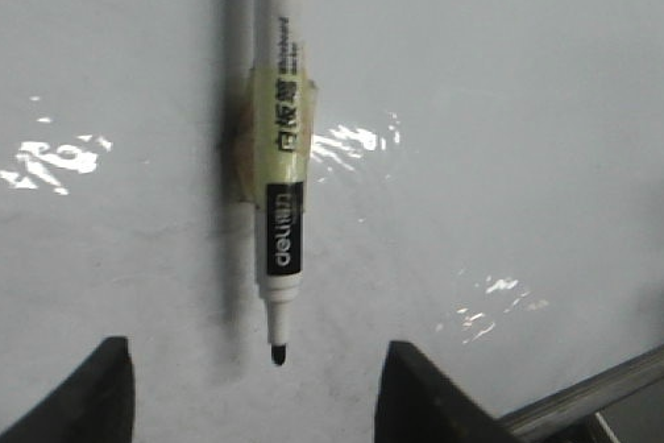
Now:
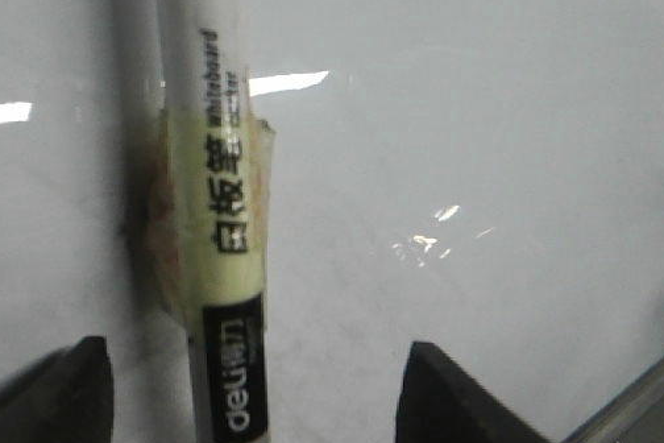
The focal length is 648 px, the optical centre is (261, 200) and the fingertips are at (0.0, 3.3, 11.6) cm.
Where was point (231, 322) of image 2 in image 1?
[283, 195]
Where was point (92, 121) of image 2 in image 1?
[207, 75]
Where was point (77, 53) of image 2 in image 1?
[202, 33]
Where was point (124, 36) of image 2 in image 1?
[230, 23]
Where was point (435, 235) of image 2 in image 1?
[434, 196]
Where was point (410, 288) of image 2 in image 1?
[412, 232]
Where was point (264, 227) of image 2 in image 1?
[307, 144]
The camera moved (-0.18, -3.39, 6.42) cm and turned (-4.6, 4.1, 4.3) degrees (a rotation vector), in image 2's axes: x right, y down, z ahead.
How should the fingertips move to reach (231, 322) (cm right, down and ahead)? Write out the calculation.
Match in image 1: (283, 195)
Lens distortion: small
Without the rotation = (283, 195) rotated by (4.6, -4.1, -4.3) degrees = (234, 143)
Parallax in y = 143 - 322 = -179 px
Pixels from centre = 143 - 200 = -57 px
Depth = (focal length * move down - pixels from centre * move ahead) / parallax = (648 * (-3.39) - (-57) * 6.42) / (-179) = (-2196.72 - (-365.94)) / (-179) = -1830.78 / (-179) = 10.2 cm
Right of the camera = (x - centre x) * depth / focal length = (231 - 261) * 10.2 / 648 = -0.5 cm
Down from the camera = (y - centre y) * depth / focal length = (322 - 200) * 10.2 / 648 = 1.9 cm
From the fingertips = (right, down, depth) - fingertips = (-0.5, 1.9, 10.2) - (0.0, 3.3, 11.6) = (-0.5, -1.4, -1.4) cm
Between the fingers? maybe
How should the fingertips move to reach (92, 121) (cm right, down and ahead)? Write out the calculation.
Match in image 1: (207, 75)
Lens distortion: small
Without the rotation = (207, 75) rotated by (4.6, -4.1, -4.3) degrees = (147, 25)
Parallax in y = 25 - 121 = -96 px
Pixels from centre = 25 - 200 = -175 px
Depth = (focal length * move down - pixels from centre * move ahead) / parallax = (648 * (-3.39) - (-175) * 6.42) / (-96) = (-2196.72 - (-1123.5)) / (-96) = -1073.22 / (-96) = 11.2 cm
Right of the camera = (x - centre x) * depth / focal length = (92 - 261) * 11.2 / 648 = -2.9 cm
Down from the camera = (y - centre y) * depth / focal length = (121 - 200) * 11.2 / 648 = -1.4 cm
From the fingertips = (right, down, depth) - fingertips = (-2.9, -1.4, 11.2) - (0.0, 3.3, 11.6) = (-2.9, -4.7, -0.4) cm
Between the fingers? no
